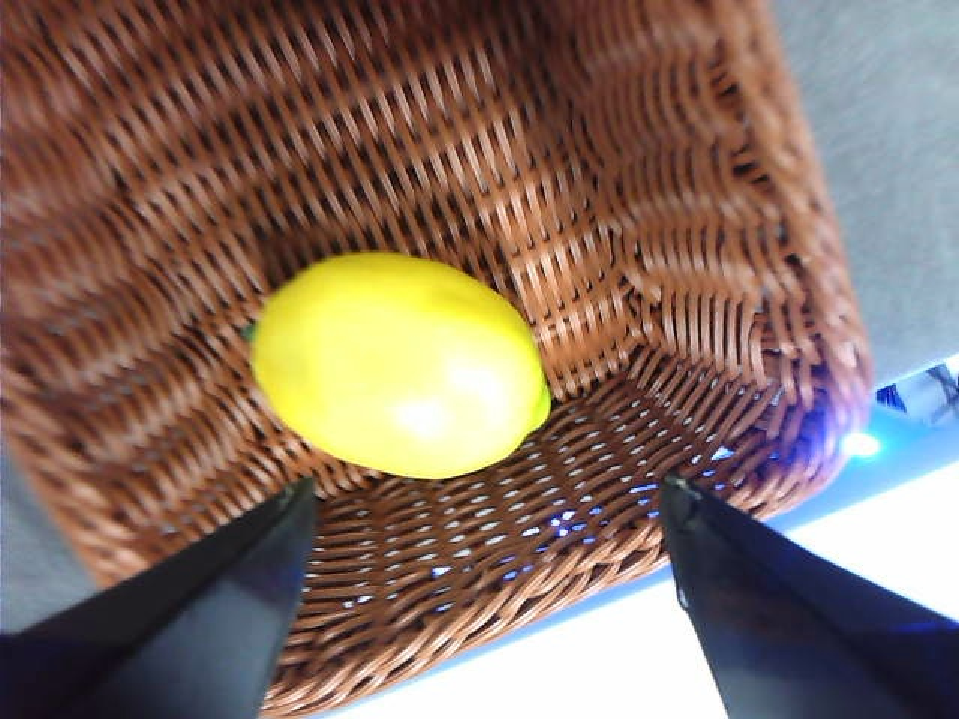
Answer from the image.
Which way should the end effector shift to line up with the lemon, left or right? left
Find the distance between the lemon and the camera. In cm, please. 16.5 cm
